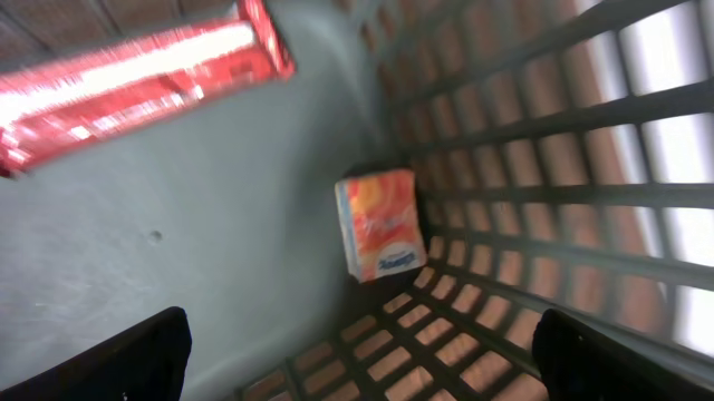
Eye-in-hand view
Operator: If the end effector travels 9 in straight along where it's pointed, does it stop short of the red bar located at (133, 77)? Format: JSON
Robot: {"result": false}
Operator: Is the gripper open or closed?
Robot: It is open.
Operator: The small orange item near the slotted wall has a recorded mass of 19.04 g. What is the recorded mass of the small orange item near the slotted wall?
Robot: 19.04 g
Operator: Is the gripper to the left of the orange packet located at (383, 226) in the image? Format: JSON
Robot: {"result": true}
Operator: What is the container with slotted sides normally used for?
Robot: Holding or storing items
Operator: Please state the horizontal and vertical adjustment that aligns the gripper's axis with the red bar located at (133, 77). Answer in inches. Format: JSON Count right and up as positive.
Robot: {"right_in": -5.1, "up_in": 1.8}
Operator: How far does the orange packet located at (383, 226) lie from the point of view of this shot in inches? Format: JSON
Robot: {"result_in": 10.2}
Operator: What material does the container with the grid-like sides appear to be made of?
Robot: It appears to be made of plastic.
